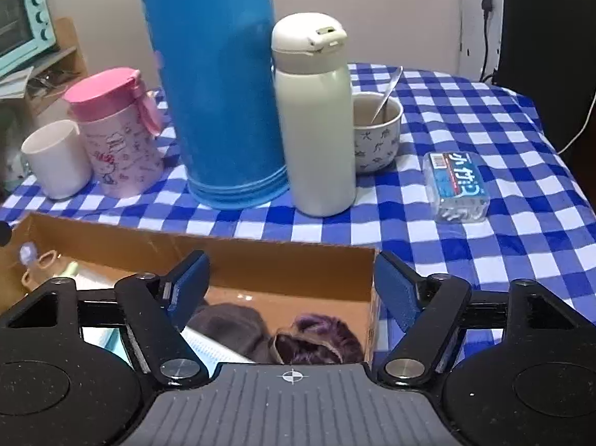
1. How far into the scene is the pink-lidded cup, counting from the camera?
39.2 cm
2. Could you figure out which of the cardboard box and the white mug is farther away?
The white mug
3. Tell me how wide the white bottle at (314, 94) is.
6.3 cm
